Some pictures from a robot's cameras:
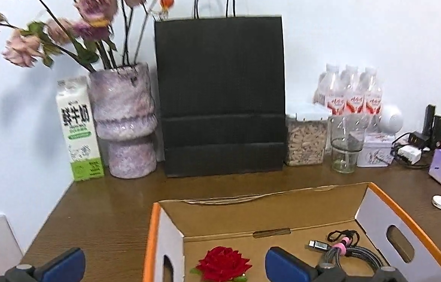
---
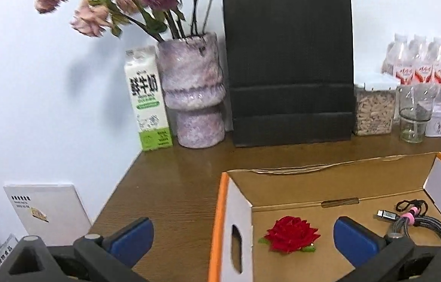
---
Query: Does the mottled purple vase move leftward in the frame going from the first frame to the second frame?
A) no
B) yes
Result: A
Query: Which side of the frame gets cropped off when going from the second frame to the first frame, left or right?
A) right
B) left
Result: B
